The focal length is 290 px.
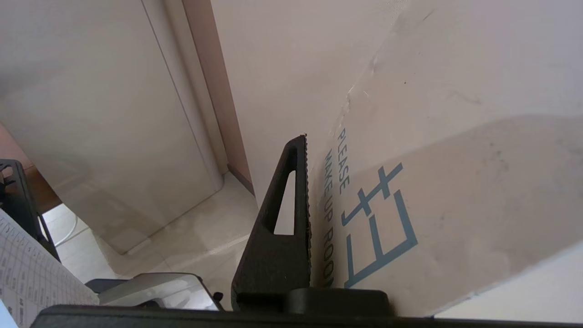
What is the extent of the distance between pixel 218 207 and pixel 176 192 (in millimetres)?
166

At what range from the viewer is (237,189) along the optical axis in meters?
1.16

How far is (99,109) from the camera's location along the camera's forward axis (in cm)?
71.5

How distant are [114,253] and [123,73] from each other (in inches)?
26.15

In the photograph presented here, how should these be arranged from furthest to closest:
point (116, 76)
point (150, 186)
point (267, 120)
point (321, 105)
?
1. point (150, 186)
2. point (116, 76)
3. point (267, 120)
4. point (321, 105)

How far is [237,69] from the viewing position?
50.0cm

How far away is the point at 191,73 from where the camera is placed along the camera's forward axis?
841mm

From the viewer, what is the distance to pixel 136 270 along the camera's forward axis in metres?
0.99

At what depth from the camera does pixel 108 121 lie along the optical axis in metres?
0.75

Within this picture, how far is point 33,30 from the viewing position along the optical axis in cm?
56.1

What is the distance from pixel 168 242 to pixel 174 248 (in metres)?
0.04

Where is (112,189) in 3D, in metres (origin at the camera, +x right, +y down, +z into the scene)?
(-0.525, 0.070, 0.854)

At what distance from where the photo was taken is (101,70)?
26.60 inches

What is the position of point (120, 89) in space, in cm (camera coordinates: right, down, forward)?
(-42.5, -19.1, 72.6)

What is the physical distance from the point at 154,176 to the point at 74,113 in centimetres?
31.0

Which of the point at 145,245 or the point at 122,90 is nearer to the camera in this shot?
the point at 122,90

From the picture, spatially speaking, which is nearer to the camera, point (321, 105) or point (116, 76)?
point (321, 105)
